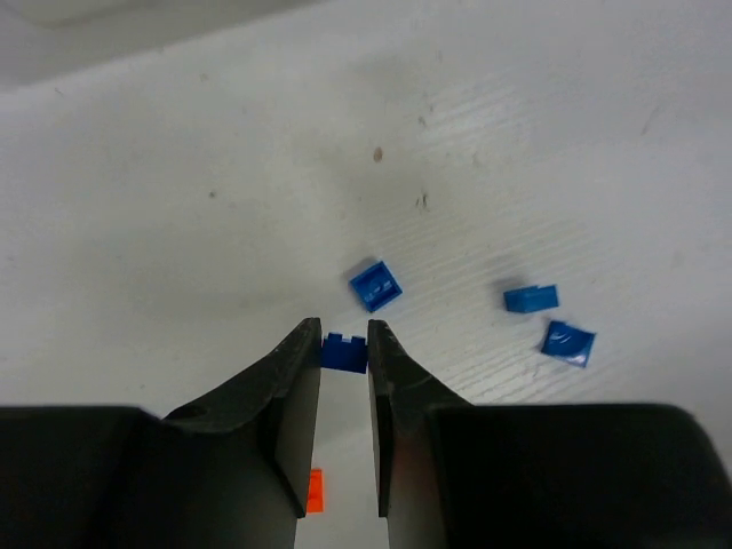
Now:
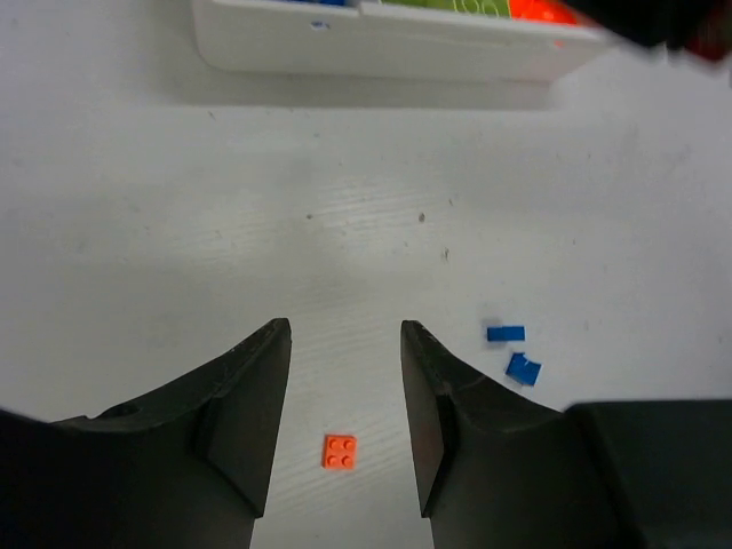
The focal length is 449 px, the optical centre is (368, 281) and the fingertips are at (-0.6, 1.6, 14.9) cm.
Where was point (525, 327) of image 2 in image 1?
[557, 288]
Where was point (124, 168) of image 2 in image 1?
out of view
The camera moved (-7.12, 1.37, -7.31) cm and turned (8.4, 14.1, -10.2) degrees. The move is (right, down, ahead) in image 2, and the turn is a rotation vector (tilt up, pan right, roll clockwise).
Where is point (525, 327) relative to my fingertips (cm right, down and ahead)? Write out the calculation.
Match in image 1: (557, 288)
Lens distortion: small
With the camera's turn undone = (557, 288) rotated by (-8.4, -14.1, 10.2) degrees = (430, 374)
Shift in x = 430 - 525 = -95 px
Pixels from centre = 430 - 368 = 62 px
Depth = (focal length * move right - pixels from centre * move ahead) / shift = (449 * (-7.12) - 62 * (-7.31)) / (-95) = (-3196.88 - (-453.22)) / (-95) = -2743.66 / (-95) = 28.9 cm
Right of the camera = (x - centre x) * depth / focal length = (525 - 368) * 28.9 / 449 = 10.1 cm
Down from the camera = (y - centre y) * depth / focal length = (327 - 281) * 28.9 / 449 = 3.0 cm
From the fingertips = (right, down, depth) - fingertips = (10.1, 3.0, 28.9) - (-0.6, 1.6, 14.9) = (10.7, 1.4, 14.0) cm
Between the fingers? no
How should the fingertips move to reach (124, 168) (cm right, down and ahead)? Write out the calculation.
Match in image 1: out of view, so can't triangulate
Depth ≈ 21.4 cm
Right of the camera ≈ -11.8 cm
Down from the camera ≈ -5.4 cm
From the fingertips = (right, down, depth) - fingertips = (-11.8, -5.4, 21.4) - (-0.6, 1.6, 14.9) = (-11.2, -7.0, 6.5) cm
Between the fingers? no
